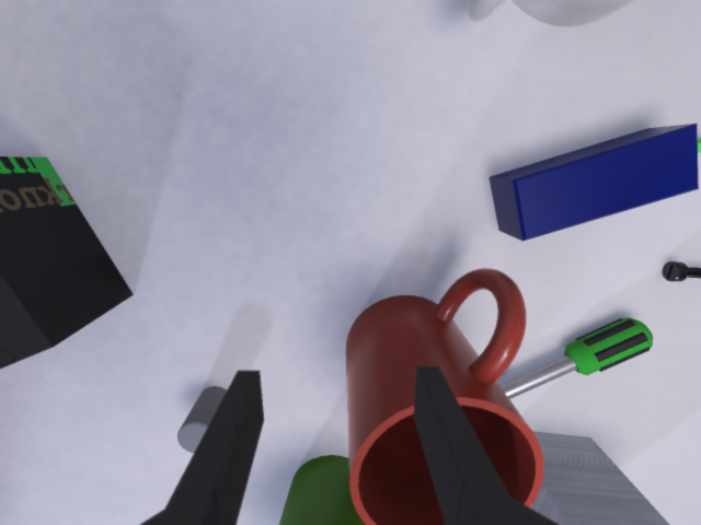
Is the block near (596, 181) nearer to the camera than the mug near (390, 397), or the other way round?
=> the mug
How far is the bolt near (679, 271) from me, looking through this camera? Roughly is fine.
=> about 196 millimetres
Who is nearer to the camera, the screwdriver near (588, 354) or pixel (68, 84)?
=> pixel (68, 84)
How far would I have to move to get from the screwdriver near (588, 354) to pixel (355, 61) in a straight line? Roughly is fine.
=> about 202 millimetres
